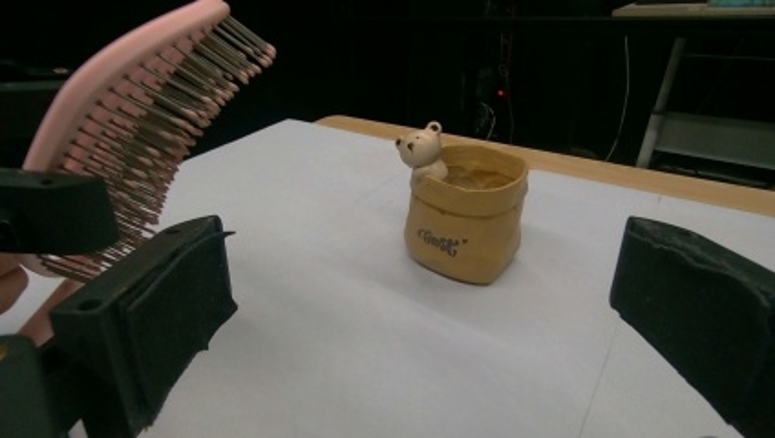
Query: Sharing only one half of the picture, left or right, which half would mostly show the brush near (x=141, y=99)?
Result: Left
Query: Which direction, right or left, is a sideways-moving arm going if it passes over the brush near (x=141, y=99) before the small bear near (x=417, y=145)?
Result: Right
